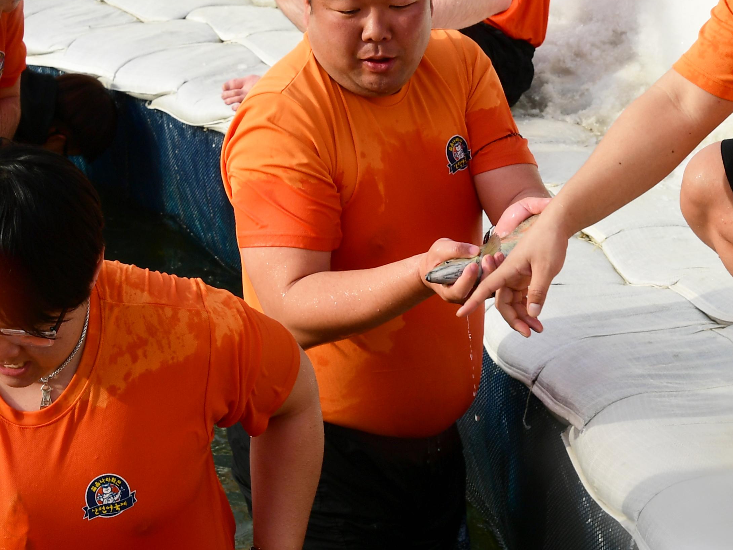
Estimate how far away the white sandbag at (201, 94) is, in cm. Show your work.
Edges: (149, 104), (266, 71)
Physical size ≈ 33.9 cm
Size in pixels = √((266 − 149)² + (104 − 71)²) = 122 px
Focal length ≈ 1160 px
Depth = focal length × physical size / size in pixels = 1160 × 33.9 / 122 = 322.3 cm
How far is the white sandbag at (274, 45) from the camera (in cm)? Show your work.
Edges: (238, 42), (303, 34)
Physical size ≈ 20.3 cm
Size in pixels = √((303 − 238)² + (42 − 34)²) = 65 px
Depth = focal length × physical size / size in pixels = 1160 × 20.3 / 65 = 362.3 cm
